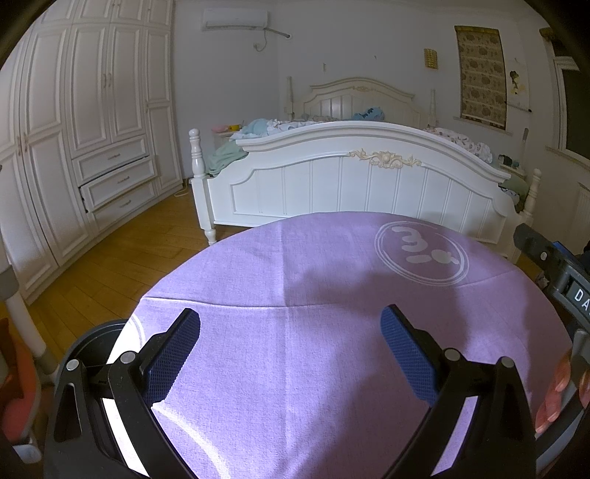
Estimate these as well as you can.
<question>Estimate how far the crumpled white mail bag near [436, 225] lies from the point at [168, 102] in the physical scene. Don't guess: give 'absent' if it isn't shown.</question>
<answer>absent</answer>
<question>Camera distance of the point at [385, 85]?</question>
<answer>2.19 meters</answer>
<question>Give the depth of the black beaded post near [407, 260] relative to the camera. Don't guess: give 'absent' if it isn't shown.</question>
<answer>absent</answer>
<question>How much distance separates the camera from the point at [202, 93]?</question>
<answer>2.17 meters</answer>
